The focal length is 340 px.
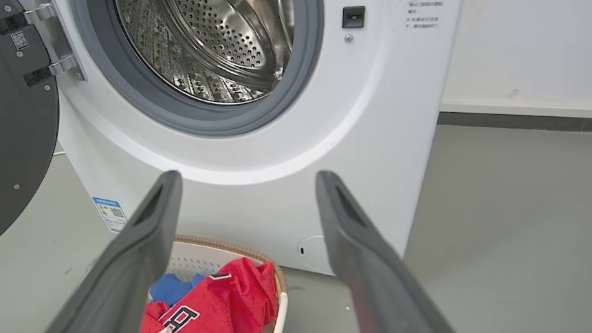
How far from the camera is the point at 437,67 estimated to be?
1.224 feet

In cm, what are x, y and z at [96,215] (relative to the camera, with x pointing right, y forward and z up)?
(-52.8, 83.4, -13.2)

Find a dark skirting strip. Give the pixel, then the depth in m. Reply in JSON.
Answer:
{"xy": [548, 122], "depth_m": 1.021}

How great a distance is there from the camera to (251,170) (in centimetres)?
53.6

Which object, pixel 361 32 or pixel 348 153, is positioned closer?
pixel 361 32

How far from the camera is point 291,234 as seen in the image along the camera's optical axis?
23.50 inches

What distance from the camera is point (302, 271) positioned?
2.282 feet

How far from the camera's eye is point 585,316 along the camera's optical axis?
0.62m

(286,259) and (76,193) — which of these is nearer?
(286,259)

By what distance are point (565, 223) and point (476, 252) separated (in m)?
0.21

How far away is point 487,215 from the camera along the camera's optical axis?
80.9 cm

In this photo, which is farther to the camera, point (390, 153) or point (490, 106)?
point (490, 106)

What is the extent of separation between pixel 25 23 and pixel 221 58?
1.510 ft

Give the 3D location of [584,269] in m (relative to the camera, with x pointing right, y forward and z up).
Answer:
(0.529, 0.695, -0.190)

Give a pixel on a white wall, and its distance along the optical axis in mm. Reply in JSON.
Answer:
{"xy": [562, 21], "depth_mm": 868}

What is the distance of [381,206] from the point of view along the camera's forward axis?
514mm

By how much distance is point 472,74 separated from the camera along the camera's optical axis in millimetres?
976

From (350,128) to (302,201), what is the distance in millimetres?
153

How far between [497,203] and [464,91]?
33.7cm
